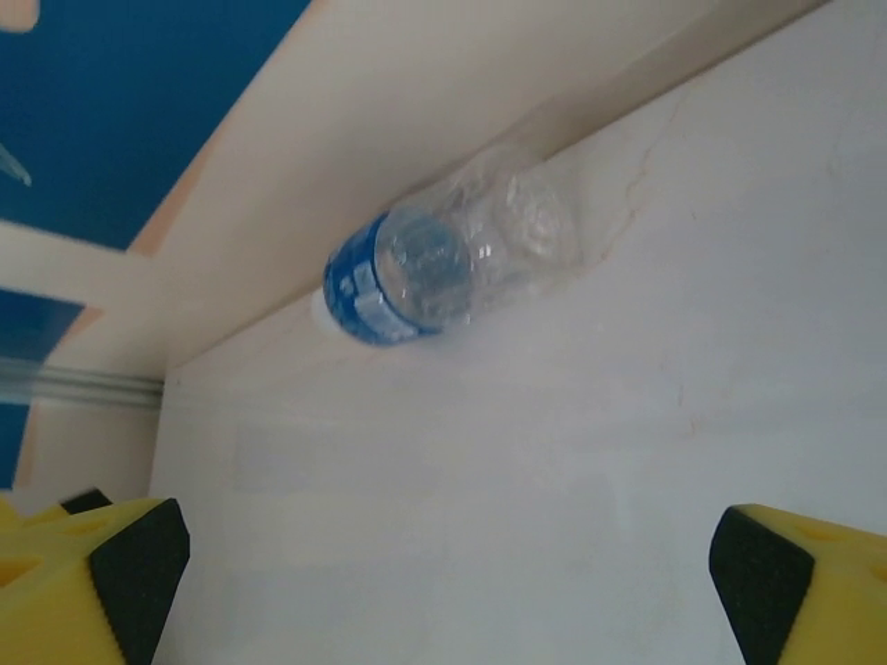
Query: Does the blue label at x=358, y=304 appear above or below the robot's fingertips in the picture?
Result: In the picture, the blue label at x=358, y=304 is above the robot's fingertips.
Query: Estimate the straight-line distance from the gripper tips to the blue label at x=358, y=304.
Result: Something like 177 millimeters.
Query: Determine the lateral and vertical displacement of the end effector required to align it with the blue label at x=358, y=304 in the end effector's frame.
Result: It's 42 millimeters to the left and 32 millimeters down.
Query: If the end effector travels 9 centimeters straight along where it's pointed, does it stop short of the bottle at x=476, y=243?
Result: yes
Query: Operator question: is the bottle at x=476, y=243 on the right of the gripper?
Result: yes
